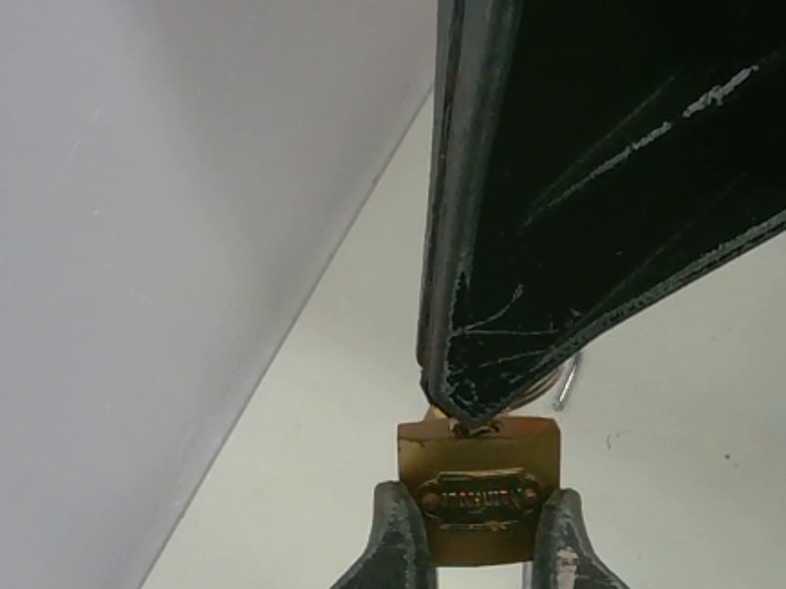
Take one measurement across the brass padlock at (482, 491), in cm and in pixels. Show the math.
Physical span ~ 2.6 cm
Edges: (409, 491), (553, 491)
Span in the image = 553 - 409 = 144 px
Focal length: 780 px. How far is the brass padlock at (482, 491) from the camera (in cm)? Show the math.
Distance = focal length * physical span / span in the image = 780 * 2.6 / 144 = 14.1 cm
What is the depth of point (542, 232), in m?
0.120
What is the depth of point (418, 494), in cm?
13.8
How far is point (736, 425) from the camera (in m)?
0.468
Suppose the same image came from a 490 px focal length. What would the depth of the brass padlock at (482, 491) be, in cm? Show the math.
Distance = focal length * physical span / span in the image = 490 * 2.6 / 144 = 8.8 cm
